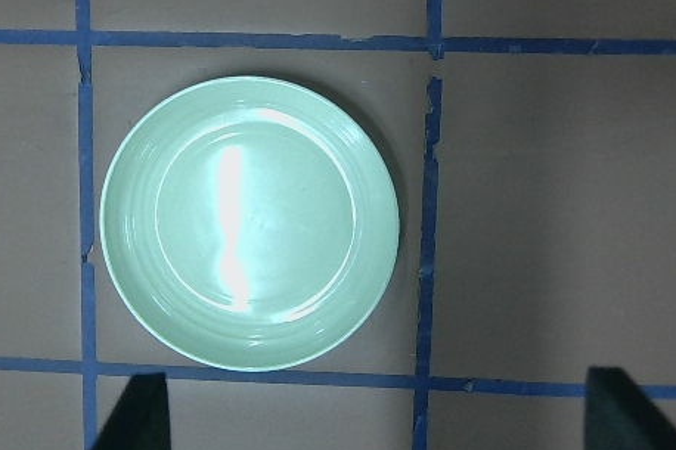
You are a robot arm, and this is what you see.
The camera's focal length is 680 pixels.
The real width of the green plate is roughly two hundred seven millimetres.
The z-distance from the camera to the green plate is four hundred eighty-three millimetres.
